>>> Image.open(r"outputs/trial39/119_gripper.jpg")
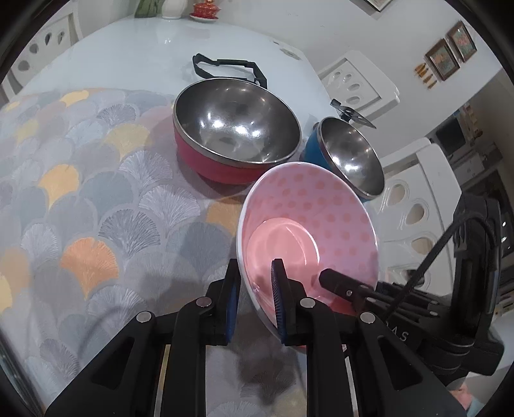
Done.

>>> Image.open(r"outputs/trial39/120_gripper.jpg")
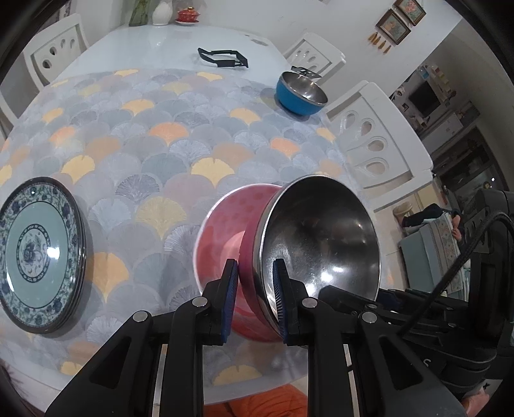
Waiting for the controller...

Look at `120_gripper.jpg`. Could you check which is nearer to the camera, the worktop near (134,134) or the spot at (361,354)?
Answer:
The spot at (361,354).
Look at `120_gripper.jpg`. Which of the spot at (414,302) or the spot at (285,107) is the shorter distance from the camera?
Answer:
The spot at (414,302).
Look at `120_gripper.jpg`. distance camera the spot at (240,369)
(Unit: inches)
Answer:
6.5 inches.
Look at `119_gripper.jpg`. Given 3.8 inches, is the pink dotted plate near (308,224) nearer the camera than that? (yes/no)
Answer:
No.
